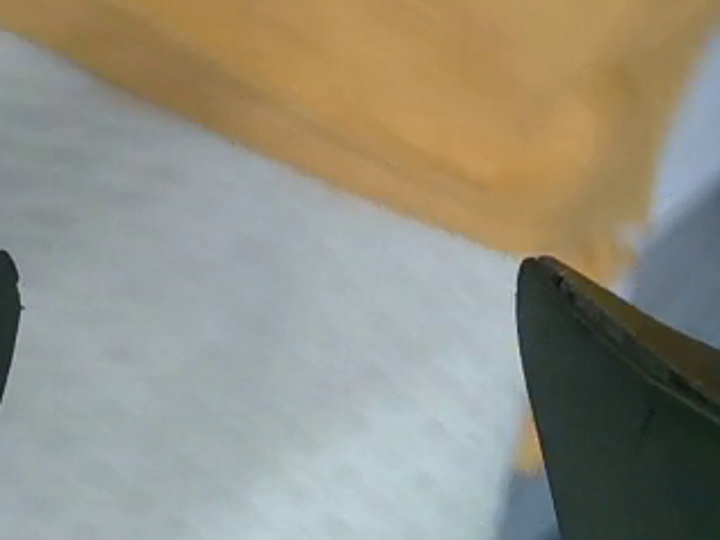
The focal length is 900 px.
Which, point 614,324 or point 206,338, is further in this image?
point 206,338

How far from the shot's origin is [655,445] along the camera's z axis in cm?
9.6

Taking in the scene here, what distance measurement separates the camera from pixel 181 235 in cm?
22.1

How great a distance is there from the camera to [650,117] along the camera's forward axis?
0.32 m

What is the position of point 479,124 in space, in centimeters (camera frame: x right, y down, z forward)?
(3.6, -4.4, 26.7)

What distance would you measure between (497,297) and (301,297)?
2.97 inches

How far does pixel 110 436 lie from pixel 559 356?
5.17 inches

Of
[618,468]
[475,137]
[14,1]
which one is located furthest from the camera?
[475,137]

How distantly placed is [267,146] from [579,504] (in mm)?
137

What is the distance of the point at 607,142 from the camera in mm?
303

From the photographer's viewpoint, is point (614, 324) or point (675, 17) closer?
point (614, 324)

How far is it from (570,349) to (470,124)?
15.2cm

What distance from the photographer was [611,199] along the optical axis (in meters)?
0.31

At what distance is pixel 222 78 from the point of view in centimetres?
22.3

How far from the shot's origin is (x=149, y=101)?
0.22 meters

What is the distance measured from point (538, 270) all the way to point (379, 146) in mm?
116

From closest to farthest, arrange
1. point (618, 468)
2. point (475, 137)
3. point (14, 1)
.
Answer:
1. point (618, 468)
2. point (14, 1)
3. point (475, 137)

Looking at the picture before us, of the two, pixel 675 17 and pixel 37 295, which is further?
pixel 675 17

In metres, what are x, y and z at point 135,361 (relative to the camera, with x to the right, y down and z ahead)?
(-0.055, 0.022, 0.221)

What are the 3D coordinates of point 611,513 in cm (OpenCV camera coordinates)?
(2.9, 2.8, 11.0)

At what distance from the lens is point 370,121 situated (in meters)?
0.25

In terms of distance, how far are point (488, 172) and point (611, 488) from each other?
0.573 ft

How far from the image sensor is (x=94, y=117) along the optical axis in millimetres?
204
